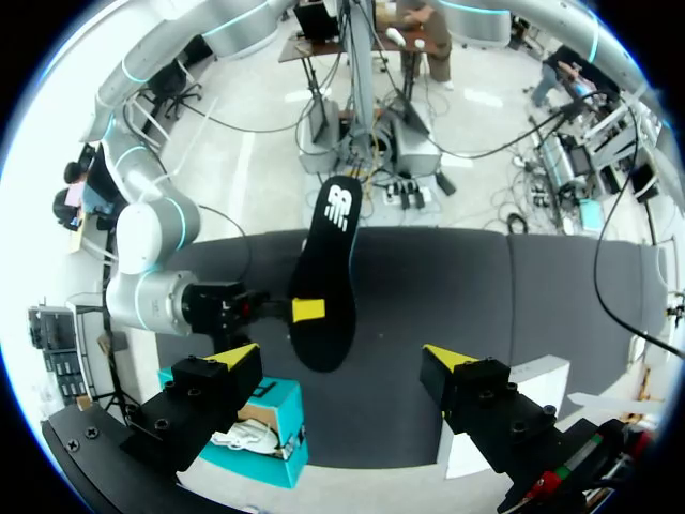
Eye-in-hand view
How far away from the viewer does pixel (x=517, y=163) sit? about 1.246 metres
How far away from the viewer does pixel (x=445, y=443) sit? about 0.402 metres
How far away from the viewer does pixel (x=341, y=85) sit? about 1.549 metres
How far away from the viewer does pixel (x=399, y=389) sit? about 0.494 metres
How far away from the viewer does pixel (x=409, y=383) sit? about 0.493 metres
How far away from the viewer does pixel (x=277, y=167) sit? about 1.480 metres
